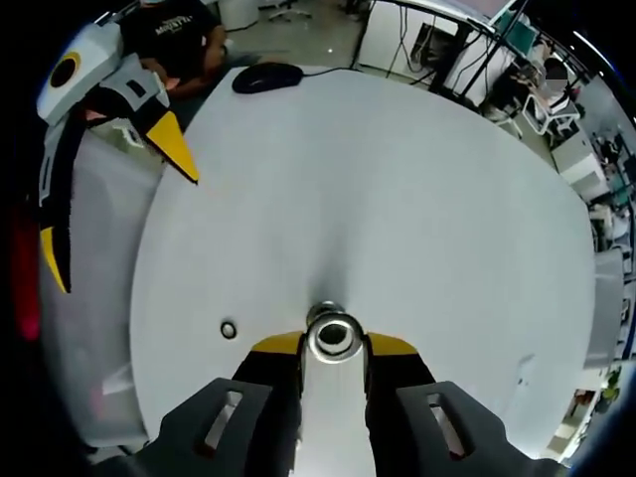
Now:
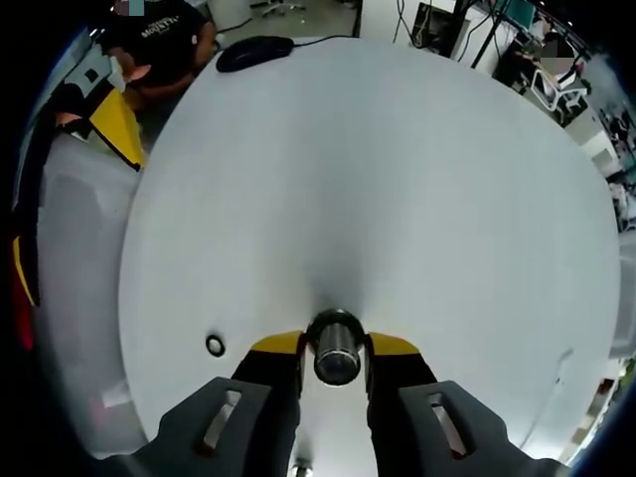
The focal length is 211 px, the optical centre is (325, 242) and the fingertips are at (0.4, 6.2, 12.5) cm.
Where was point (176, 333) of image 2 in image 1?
[190, 321]
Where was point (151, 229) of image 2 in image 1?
[169, 230]
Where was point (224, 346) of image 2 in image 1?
[236, 330]
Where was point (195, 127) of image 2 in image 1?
[212, 144]
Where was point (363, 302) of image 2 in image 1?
[353, 302]
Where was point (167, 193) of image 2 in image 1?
[186, 200]
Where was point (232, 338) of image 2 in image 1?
[241, 325]
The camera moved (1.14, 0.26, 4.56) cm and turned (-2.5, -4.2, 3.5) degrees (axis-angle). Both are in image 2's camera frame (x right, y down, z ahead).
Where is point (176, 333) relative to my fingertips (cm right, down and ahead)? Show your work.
In image 1: (190, 321)
Lens distortion: too large to triangulate
Depth by eye ≈ 13.8 cm
Right of the camera ≈ -13.0 cm
Down from the camera ≈ 8.0 cm
From the fingertips = (right, down, depth) - fingertips = (-13.0, 8.0, 13.8) - (0.4, 6.2, 12.5) = (-13.4, 1.8, 1.3) cm
Is that point where the fingertips would close? no
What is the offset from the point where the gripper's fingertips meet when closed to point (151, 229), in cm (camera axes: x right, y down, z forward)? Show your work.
In image 1: (169, 230)
Lens distortion: too large to triangulate
Depth by eye ≈ 15.8 cm
Right of the camera ≈ -17.4 cm
Down from the camera ≈ -1.3 cm
From the fingertips = (right, down, depth) - fingertips = (-17.4, -1.3, 15.8) - (0.4, 6.2, 12.5) = (-17.8, -7.5, 3.3) cm
Is that point where the fingertips would close? no
